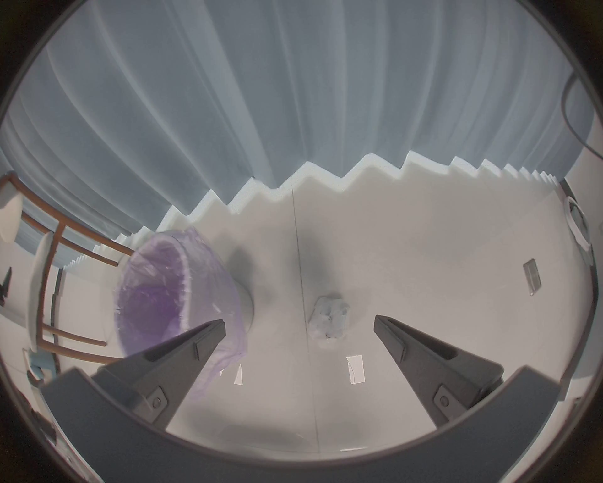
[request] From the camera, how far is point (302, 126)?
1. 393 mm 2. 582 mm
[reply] 1. 393 mm
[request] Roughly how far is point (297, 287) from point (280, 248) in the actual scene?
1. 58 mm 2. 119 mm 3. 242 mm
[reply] 2. 119 mm
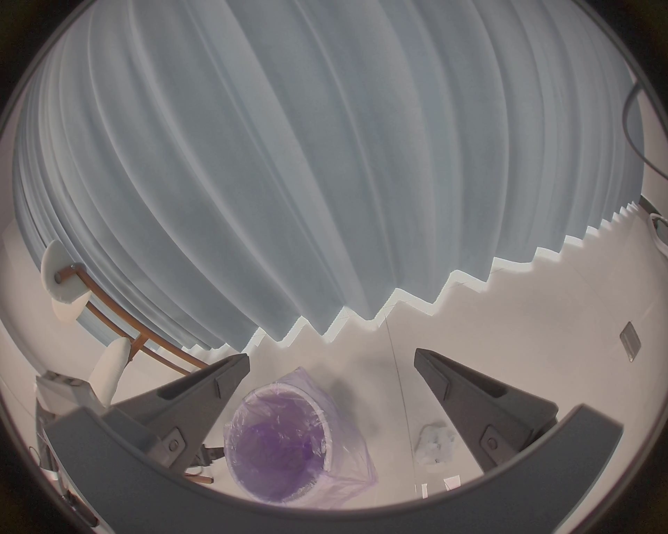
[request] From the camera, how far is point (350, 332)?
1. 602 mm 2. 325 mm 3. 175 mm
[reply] 1. 602 mm
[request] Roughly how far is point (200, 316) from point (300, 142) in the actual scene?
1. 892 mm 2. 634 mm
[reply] 2. 634 mm
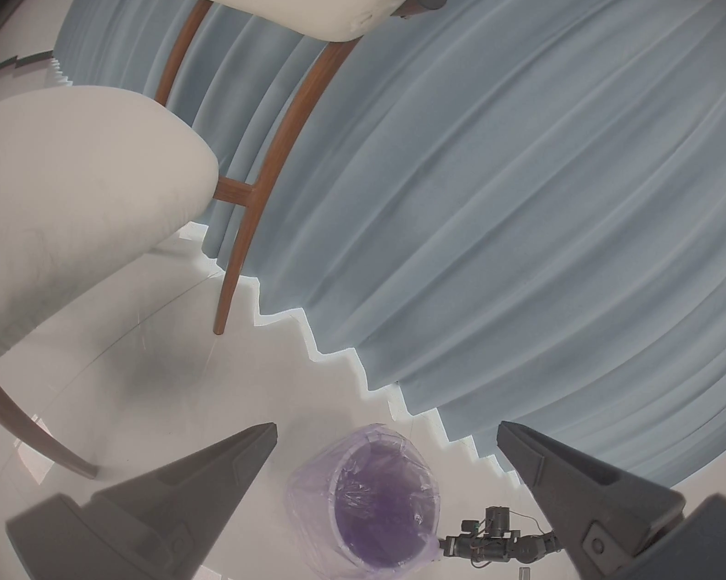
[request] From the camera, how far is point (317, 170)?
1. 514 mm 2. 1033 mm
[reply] 1. 514 mm
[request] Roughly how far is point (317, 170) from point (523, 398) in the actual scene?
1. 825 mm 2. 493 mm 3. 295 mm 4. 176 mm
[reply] 1. 825 mm
